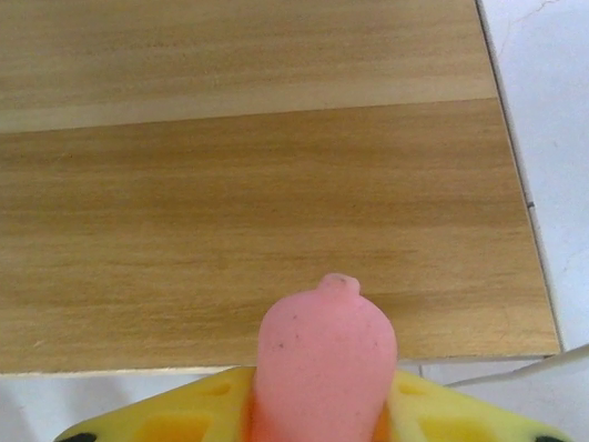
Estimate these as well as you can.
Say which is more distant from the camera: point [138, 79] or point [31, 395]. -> That's point [31, 395].
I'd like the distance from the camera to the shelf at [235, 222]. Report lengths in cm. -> Close to 12.9cm.
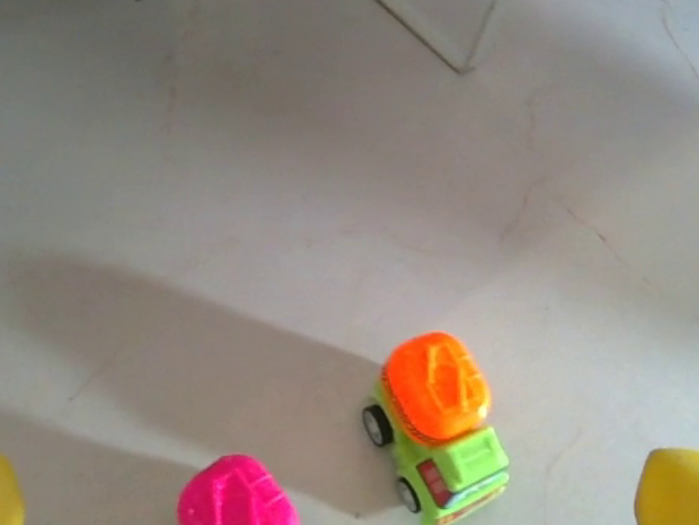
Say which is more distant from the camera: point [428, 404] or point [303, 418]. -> That's point [303, 418].
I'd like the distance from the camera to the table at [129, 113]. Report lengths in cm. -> Close to 24.7cm.
